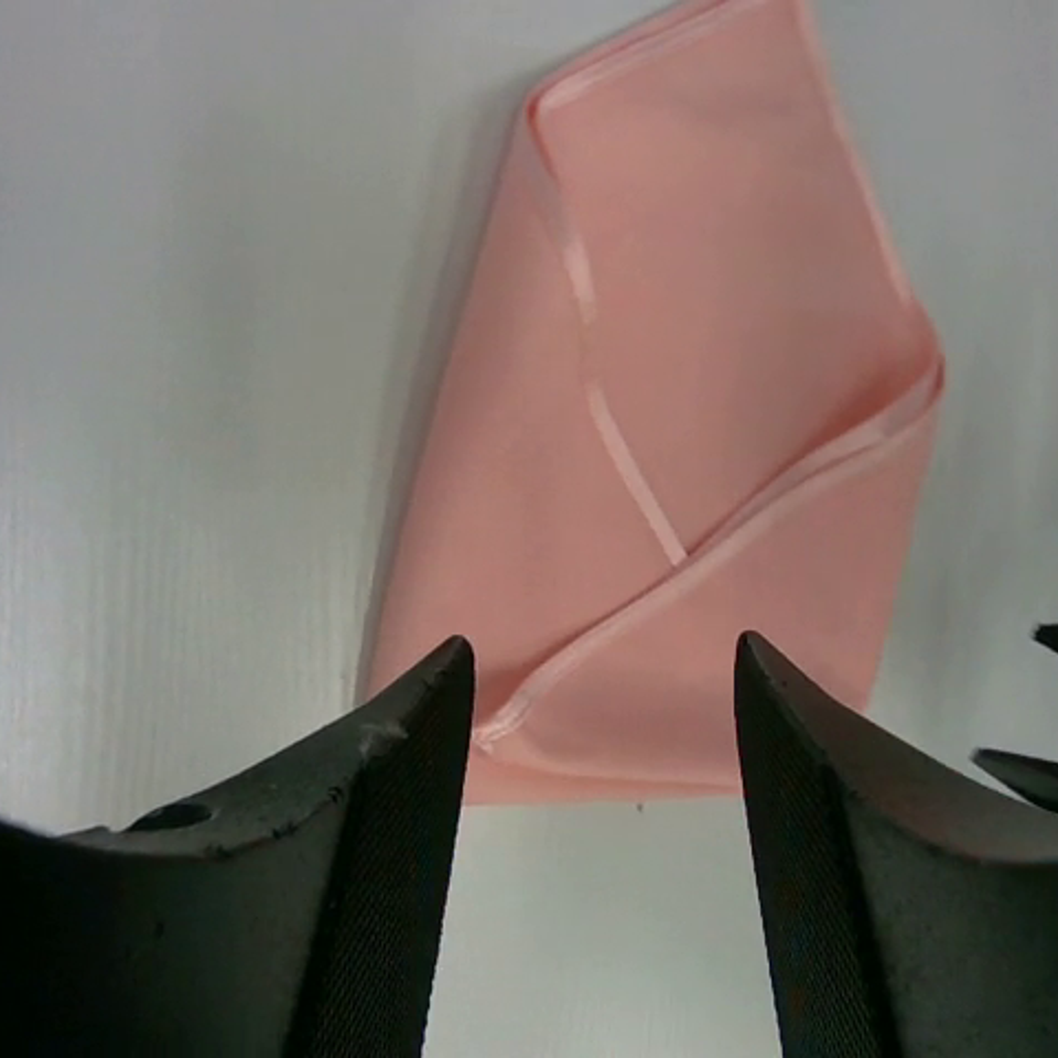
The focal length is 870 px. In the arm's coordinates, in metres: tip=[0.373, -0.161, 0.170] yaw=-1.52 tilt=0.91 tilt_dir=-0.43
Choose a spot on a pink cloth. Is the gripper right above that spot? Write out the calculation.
Pink cloth: at (677, 446)
Going straight down, the gripper lands at: (352, 549)
Gap right in the picture ≈ 0.130 m
Gap up in the picture ≈ 0.032 m
Picture right, in the arm's axes = (cos(yaw), sin(yaw)) = (cos(-1.52), sin(-1.52)) = (0.051, -0.999)
Picture up, in the arm's axes = (-sin(yaw), cos(yaw)) = (0.999, 0.051)
Move = gap right × picture right + gap up × picture up = 0.130 × (0.051, -0.999) + 0.032 × (0.999, 0.051) = (0.039, -0.128) m
Goal = tip + move = (0.373, -0.161) + (0.039, -0.128) = (0.412, -0.289) m
Length of the move = √(0.039² + (-0.128)²) = 0.134 m
Lined up (within 0.02 m)? 0.134 ≥ 0.02, so no
